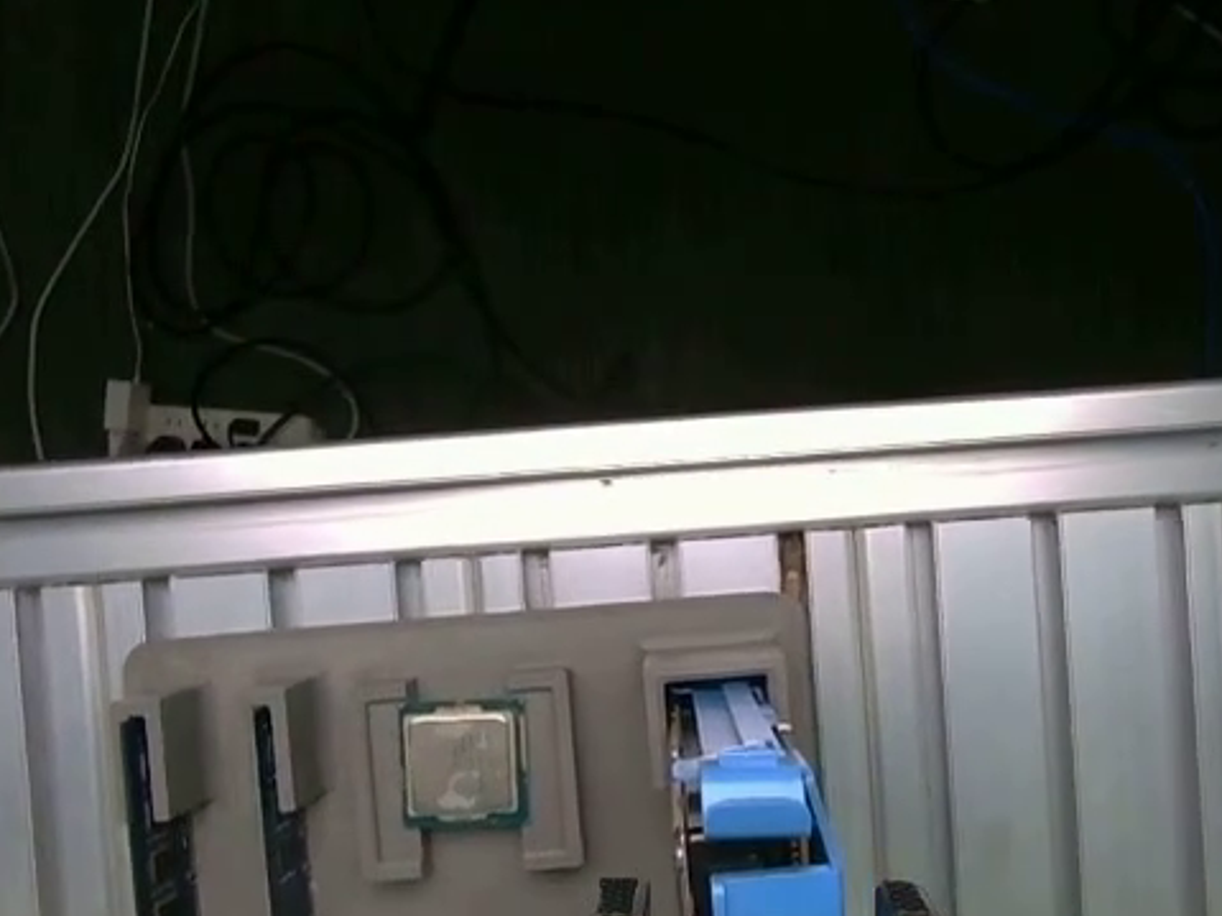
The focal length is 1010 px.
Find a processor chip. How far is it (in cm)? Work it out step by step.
Pixel: (463, 748)
Endpoints: (460, 702), (466, 824)
Size in the image = sqrt((466 - 460)^2 + (824 - 702)^2) = 122 px
Real size ≈ 3.6 cm
Depth = focal length * real size / size in the image = 1010 * 3.6 / 122 = 29.8 cm
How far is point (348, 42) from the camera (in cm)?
114.6
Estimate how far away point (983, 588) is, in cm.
31.7
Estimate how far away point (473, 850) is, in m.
0.304
